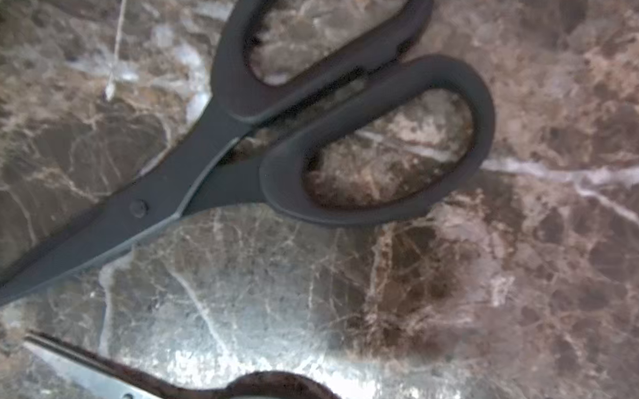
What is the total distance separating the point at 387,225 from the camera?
0.11 m

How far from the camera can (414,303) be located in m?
0.11

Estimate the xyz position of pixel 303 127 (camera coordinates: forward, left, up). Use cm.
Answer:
(10.0, 0.3, 1.7)

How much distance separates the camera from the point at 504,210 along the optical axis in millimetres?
101

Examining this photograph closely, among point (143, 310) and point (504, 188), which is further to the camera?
point (143, 310)

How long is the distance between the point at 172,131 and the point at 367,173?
2.32 inches

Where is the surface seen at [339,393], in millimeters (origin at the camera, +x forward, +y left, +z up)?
(116, -7, -61)

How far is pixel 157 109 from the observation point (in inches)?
4.64

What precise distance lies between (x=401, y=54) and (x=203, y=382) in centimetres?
11.5

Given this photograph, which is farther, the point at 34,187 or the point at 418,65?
the point at 34,187

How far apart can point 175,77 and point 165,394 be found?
0.10 meters

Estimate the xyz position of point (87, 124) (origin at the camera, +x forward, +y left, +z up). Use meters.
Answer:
(0.122, 0.067, 0.020)

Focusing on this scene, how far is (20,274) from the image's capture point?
0.401 feet

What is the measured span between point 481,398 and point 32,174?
157 mm

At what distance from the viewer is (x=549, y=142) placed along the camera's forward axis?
0.10 m

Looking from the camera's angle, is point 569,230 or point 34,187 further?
point 34,187

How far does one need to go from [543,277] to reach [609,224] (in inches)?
0.93

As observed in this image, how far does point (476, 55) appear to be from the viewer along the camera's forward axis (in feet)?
0.32

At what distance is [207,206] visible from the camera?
0.11m

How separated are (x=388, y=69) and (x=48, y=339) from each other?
0.14 meters

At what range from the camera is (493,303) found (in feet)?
0.34
